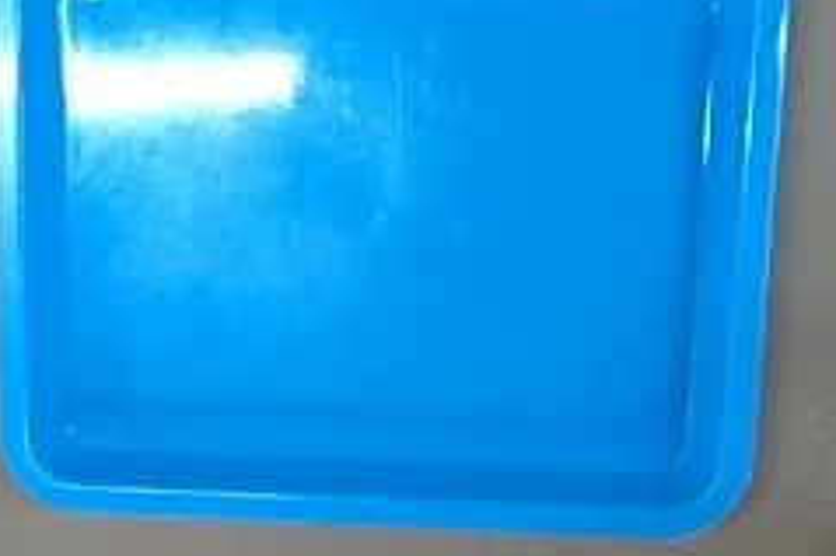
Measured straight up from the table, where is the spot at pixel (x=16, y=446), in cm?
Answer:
2.8
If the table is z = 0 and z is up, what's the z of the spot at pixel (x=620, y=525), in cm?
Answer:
2.7
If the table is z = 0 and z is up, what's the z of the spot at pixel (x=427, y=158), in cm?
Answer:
0.0
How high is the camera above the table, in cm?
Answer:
61.3
